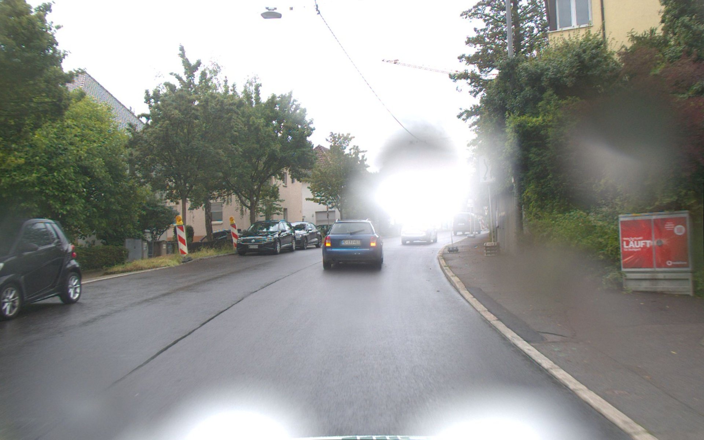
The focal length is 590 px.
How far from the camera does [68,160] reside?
2035 cm

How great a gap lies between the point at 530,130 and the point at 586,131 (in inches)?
82.4

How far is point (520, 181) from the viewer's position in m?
16.3

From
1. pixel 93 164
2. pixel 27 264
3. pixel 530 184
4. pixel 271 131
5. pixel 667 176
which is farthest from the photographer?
pixel 271 131

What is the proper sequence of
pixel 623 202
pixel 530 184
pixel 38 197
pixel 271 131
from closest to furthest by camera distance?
pixel 623 202 < pixel 530 184 < pixel 38 197 < pixel 271 131

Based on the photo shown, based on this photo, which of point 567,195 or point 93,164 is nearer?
point 567,195

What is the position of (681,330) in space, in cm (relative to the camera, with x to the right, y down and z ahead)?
(399, 134, 730)

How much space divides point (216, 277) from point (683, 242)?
10.9 m

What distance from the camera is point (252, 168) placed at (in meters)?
29.9

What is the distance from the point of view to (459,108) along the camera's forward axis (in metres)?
40.3

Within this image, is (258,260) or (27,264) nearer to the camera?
(27,264)

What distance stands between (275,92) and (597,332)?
27.1m

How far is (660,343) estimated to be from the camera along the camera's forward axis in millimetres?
6710

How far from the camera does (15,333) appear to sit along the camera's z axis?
7.98 m

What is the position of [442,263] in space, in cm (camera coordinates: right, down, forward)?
(266, 142, 1872)

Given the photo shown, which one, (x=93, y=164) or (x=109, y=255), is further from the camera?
(x=109, y=255)

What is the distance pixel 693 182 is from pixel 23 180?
754 inches

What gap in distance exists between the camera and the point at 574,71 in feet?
48.4

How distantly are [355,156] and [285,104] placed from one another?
16.2m

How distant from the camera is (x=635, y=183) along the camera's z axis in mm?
11665

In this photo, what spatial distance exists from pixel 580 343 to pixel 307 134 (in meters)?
26.0

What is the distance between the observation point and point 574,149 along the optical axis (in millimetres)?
14531

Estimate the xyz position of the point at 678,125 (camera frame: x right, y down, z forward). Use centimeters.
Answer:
(513, -139, 947)
